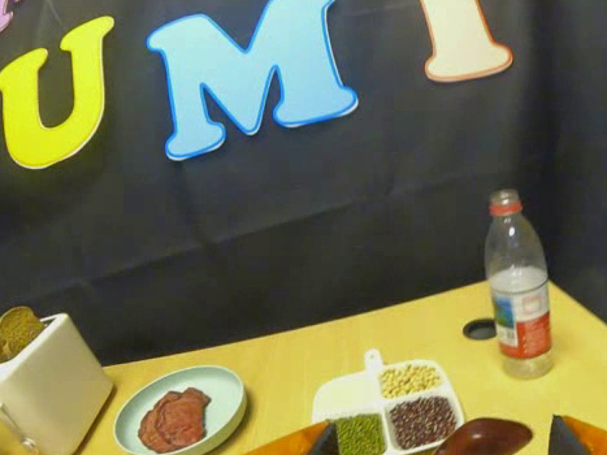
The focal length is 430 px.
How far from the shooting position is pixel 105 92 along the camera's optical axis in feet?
2.37

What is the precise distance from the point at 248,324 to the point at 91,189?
0.43 meters

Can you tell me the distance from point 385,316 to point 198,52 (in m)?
0.61

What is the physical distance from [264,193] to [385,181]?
0.679ft

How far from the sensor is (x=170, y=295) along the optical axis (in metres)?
0.77

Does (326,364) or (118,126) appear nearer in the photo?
(326,364)

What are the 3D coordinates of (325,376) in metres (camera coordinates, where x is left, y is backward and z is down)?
(-0.019, -0.499, 0.210)

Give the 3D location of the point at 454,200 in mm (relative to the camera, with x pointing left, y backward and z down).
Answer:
(-255, -681, -53)

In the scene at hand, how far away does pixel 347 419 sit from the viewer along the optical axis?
38.8 cm

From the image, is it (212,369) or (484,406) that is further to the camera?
(212,369)

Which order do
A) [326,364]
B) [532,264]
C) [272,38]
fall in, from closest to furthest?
[532,264], [326,364], [272,38]

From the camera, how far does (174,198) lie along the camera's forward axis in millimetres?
738

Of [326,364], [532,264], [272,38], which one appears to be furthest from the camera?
[272,38]

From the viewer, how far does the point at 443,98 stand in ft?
2.16

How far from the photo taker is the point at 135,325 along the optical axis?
2.591ft

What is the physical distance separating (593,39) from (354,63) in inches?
17.01

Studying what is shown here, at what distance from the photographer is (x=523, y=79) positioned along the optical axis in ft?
2.06

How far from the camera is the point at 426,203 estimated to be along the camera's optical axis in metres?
0.69

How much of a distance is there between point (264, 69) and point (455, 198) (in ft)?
1.39

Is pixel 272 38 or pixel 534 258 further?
pixel 272 38

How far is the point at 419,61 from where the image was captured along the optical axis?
0.66 m

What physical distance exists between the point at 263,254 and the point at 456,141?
0.40 meters

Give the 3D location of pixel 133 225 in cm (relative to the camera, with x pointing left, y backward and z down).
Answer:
(33.1, -75.5, -0.9)
